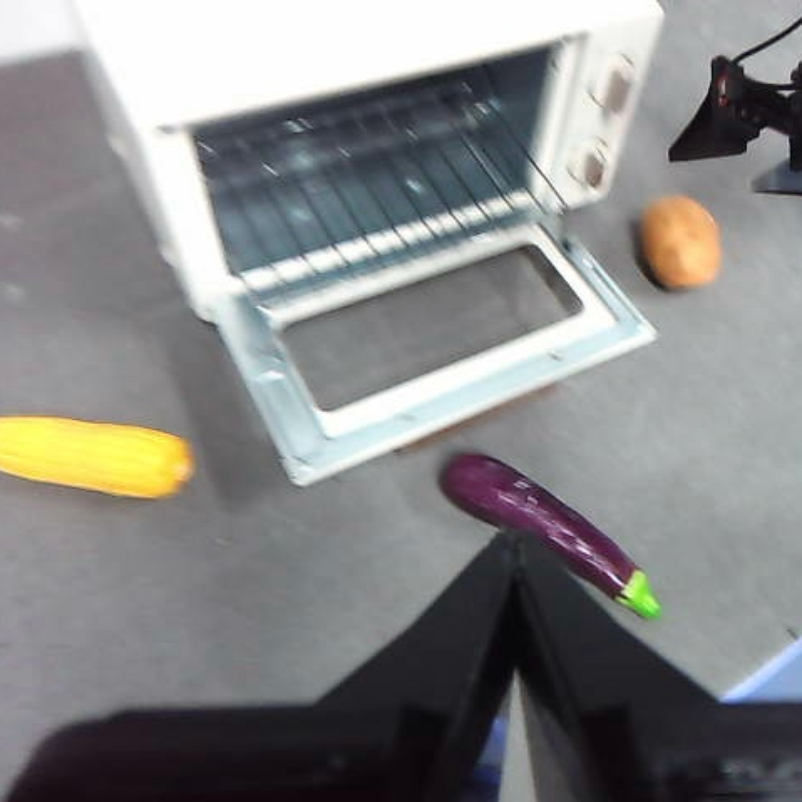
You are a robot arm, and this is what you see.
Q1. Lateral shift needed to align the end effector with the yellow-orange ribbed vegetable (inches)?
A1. left: 10.8 inches

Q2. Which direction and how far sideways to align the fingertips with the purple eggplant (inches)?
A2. right: 0.7 inches

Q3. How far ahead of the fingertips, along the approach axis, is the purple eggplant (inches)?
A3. 13.1 inches

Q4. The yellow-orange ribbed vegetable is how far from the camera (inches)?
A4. 18.9 inches

